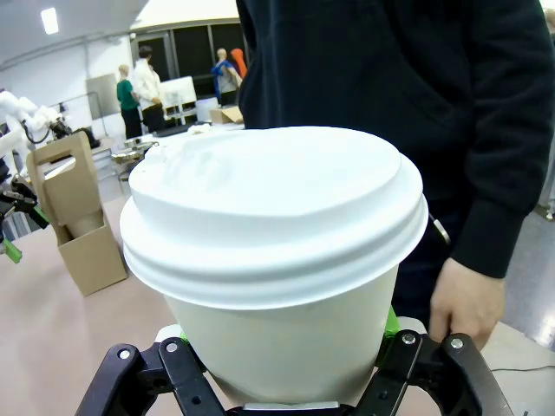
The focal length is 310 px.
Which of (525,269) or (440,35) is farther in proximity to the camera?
(525,269)

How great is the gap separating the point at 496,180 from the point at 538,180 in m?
0.041

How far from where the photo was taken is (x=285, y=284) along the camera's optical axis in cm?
6.1

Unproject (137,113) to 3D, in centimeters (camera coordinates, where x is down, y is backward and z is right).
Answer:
(-146.1, -408.7, -201.9)

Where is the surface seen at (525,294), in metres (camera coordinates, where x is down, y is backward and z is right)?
(0.441, -1.338, 1.387)

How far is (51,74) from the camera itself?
14.427 feet

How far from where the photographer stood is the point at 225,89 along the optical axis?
5.196 m

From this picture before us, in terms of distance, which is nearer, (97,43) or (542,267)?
(542,267)

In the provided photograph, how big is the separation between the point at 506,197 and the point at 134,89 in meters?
4.355

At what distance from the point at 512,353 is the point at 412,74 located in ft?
4.719

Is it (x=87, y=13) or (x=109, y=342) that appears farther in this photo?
(x=87, y=13)

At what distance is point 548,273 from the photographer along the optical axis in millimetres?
1418

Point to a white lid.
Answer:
(273,204)

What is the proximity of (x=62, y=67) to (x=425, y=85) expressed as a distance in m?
6.503

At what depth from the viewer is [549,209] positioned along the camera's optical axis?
6.824 feet

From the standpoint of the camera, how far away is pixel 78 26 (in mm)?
3796

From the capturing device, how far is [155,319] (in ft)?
1.160

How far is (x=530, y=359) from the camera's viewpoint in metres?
0.978
